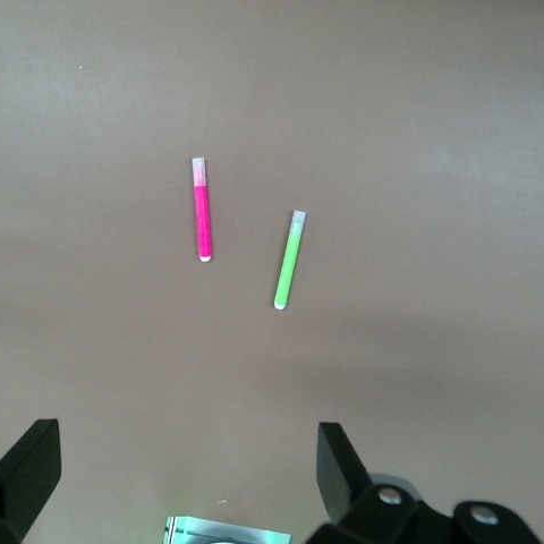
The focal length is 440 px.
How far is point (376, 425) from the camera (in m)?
0.62
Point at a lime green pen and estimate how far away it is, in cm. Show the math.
Location: (299, 215)
Opposite edges: (278, 309), (300, 211)
Apparent size = √((300 − 278)² + (309 − 211)²) = 100 px
Actual size ≈ 12.9 cm
Depth = focal length × actual size / apparent size = 440 × 12.9 / 100 = 56.8 cm
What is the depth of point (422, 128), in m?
0.53
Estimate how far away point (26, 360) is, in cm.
62.1
